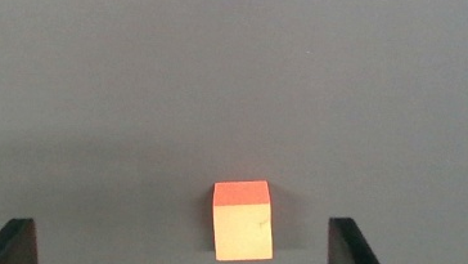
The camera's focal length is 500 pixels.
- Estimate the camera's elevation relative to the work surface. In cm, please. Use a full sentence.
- The camera is 54.7 centimeters above the work surface.
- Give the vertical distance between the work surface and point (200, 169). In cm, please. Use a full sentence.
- Measured up from the work surface, point (200, 169) is at 0.0 centimeters.
